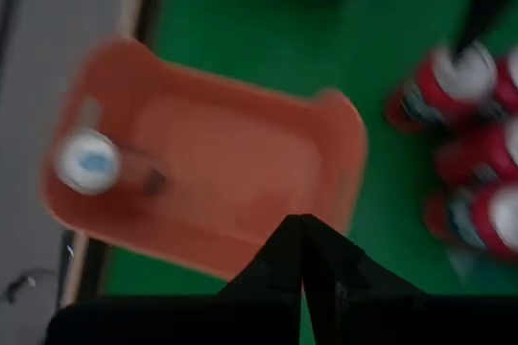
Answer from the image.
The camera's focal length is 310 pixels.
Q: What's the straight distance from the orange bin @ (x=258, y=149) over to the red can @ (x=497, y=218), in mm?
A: 255
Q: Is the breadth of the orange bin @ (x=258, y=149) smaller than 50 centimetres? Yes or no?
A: Yes
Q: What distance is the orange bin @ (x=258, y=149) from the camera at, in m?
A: 0.393
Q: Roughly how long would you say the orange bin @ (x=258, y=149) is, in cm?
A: 27.3
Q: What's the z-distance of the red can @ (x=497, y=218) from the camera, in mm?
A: 266
